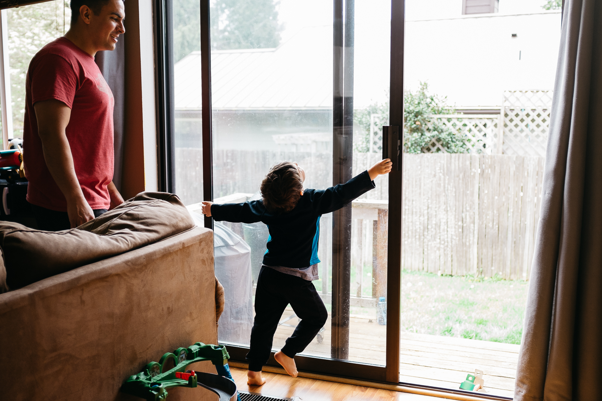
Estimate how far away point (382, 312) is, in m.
2.219
